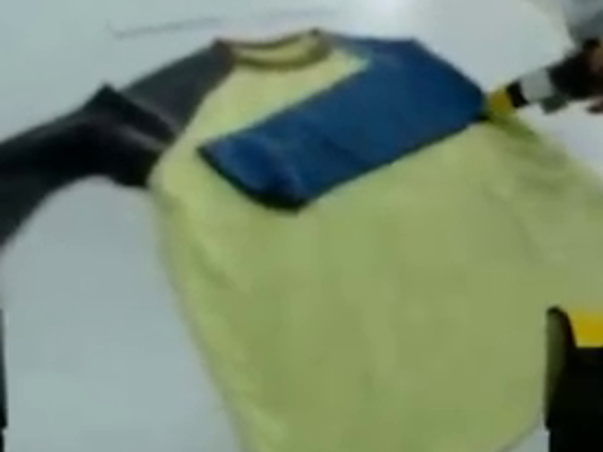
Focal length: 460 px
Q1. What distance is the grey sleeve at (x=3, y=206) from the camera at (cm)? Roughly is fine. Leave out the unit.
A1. 27

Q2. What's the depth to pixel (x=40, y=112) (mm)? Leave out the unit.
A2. 351

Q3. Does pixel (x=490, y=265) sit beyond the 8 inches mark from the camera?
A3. Yes.

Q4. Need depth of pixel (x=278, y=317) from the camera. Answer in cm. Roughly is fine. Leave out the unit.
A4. 26

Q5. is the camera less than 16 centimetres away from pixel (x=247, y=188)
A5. No.

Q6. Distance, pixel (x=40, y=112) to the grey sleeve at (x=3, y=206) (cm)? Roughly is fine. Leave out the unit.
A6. 12

